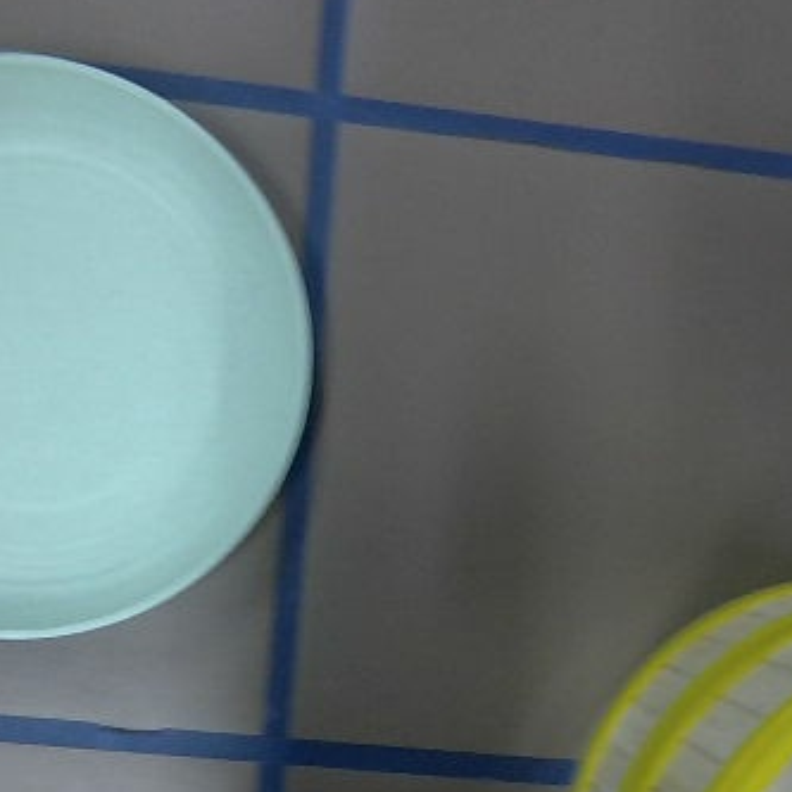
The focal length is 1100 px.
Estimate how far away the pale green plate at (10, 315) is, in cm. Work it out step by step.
Physical size ~ 20.5 cm
Opposite edges: (9, 55), (9, 636)
Size in the image = 636 - 55 = 581 px
Depth = focal length * physical size / size in the image = 1100 * 20.5 / 581 = 38.8 cm
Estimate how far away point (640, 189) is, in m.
0.426
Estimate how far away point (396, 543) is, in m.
0.421
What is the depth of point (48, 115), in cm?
39.8
